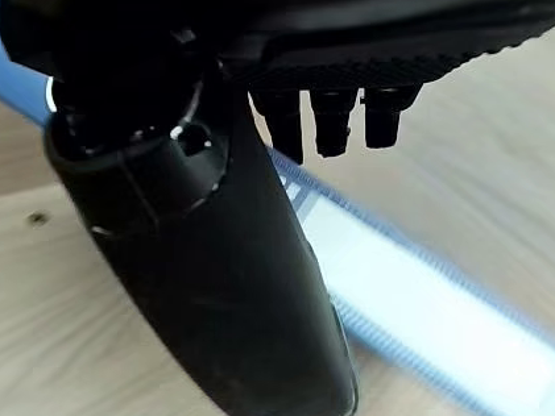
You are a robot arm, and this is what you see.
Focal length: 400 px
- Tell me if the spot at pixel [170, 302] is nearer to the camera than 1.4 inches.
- No.
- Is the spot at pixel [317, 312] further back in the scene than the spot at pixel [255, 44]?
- Yes.
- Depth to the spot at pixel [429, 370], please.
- 5 inches.
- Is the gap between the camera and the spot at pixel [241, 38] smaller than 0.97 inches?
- No.
